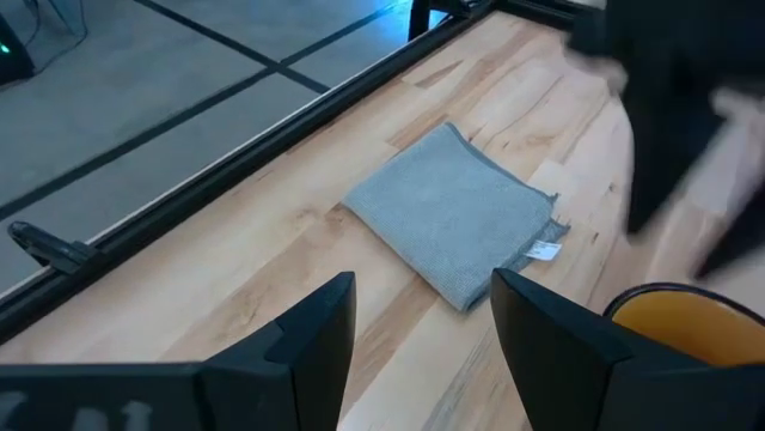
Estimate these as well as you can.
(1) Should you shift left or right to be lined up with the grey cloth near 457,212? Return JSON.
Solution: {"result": "right"}
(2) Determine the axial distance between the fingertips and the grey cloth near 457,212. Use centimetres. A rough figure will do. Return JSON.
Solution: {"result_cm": 24}
